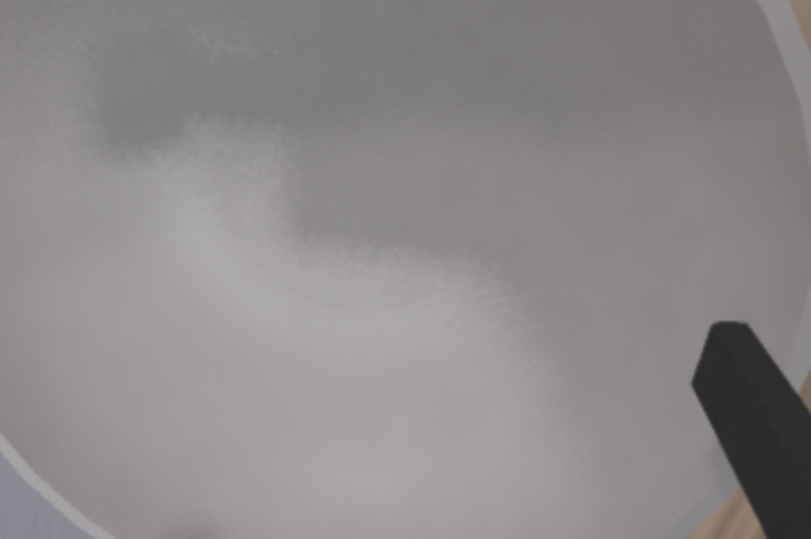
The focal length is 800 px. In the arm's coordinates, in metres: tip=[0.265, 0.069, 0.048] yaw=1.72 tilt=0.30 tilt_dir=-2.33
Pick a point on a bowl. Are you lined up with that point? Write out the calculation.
Bowl: pixel (358, 171)
Going straight down, the gripper lands at: (395, 208)
Offset right in the image ≈ -0.008 m
Offset up in the image ≈ 0.007 m
Image right, in the arm's axes = (cos(yaw), sin(yaw)) = (cos(1.72), sin(1.72)) = (-0.149, 0.989)
Image up, in the arm's axes = (-sin(yaw), cos(yaw)) = (-0.989, -0.149)
Move = offset right × image right + offset up × image up = -0.008 × (-0.149, 0.989) + 0.007 × (-0.989, -0.149) = (-0.006, -0.009) m
Target = tip + move = (0.265, 0.069) + (-0.006, -0.009) = (0.259, 0.060) m
Distance to move = √((-0.006)² + (-0.009)²) = 0.011 m
Lined up (within 0.02 m)? 0.011 < 0.02, so yes
